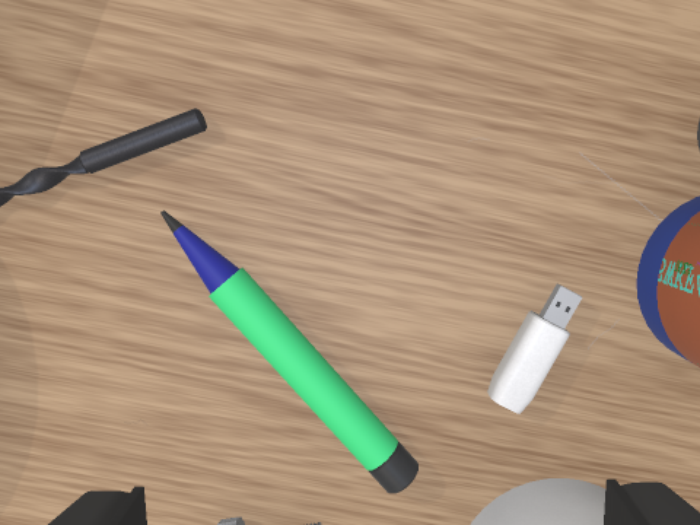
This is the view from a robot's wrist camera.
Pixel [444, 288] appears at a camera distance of 20.8 centimeters.
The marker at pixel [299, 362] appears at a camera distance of 19.8 centimeters.
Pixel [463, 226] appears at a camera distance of 20.5 centimeters.
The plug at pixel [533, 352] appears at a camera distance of 19.7 centimeters.
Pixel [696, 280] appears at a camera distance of 16.9 centimeters.
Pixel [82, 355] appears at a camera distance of 21.4 centimeters.
